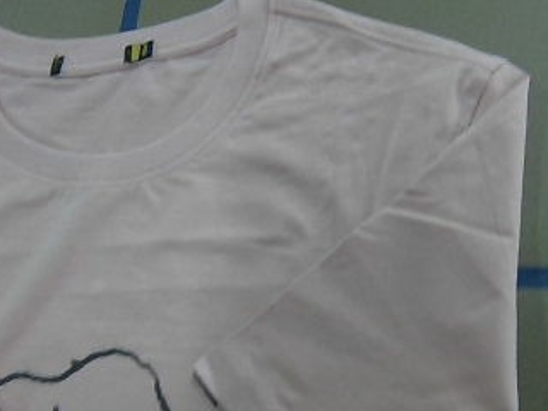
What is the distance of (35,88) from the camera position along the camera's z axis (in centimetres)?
46.7

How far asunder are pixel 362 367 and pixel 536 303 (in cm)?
8.1

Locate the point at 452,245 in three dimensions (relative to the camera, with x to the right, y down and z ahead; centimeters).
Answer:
(8.0, 1.8, 34.9)

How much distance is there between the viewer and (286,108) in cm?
41.0

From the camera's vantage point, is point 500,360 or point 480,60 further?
point 480,60

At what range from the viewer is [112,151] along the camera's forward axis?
1.418 feet

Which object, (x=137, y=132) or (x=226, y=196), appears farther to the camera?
(x=137, y=132)

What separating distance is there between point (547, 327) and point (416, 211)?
0.079 m

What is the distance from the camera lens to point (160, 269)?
39.4cm

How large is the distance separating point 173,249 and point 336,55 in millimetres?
129

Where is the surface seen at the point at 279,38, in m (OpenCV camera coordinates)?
(0.004, -0.088, 0.428)

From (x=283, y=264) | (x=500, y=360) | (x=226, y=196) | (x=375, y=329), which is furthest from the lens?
(x=226, y=196)

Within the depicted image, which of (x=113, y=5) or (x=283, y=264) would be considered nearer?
(x=283, y=264)

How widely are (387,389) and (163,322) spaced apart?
0.115m

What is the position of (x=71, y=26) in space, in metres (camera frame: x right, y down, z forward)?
(-0.115, -0.102, 0.478)

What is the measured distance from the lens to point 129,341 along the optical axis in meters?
0.383

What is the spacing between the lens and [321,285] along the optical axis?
364 millimetres

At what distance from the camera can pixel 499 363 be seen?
1.052 feet

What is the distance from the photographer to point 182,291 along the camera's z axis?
385mm

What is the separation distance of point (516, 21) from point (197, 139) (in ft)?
0.560

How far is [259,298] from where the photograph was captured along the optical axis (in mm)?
371

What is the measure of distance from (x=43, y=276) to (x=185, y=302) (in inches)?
3.17

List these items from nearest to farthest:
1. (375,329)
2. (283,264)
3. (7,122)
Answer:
(375,329), (283,264), (7,122)
